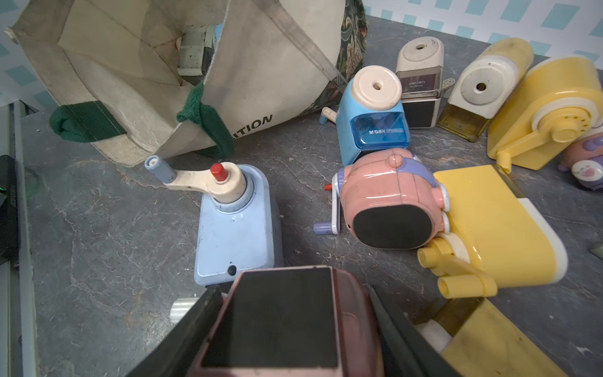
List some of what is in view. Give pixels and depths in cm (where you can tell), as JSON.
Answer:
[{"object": "worktop", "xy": [98, 228], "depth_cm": 23.8}, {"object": "pink sharpener", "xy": [277, 326]}]

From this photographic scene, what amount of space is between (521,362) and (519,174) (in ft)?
0.64

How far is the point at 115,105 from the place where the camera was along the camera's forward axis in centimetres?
23.1

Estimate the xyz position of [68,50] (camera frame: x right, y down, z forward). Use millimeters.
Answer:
(-229, -125, 211)

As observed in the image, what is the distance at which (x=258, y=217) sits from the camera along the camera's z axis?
157 millimetres

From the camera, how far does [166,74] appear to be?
0.35 metres

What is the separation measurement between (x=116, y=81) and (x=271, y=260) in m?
0.27

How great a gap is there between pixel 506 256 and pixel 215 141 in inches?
9.35

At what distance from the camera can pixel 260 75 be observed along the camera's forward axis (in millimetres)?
198

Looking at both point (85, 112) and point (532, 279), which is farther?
point (85, 112)

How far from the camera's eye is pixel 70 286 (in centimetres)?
20.4

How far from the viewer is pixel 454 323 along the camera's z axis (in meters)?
0.12

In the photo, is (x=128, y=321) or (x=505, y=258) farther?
(x=128, y=321)

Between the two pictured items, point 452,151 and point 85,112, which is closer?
point 85,112

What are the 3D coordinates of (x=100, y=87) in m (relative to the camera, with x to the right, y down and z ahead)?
(-0.211, -0.097, 0.226)

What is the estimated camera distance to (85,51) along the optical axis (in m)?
0.23

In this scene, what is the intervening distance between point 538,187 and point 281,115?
0.918 feet

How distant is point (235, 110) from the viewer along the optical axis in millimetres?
205
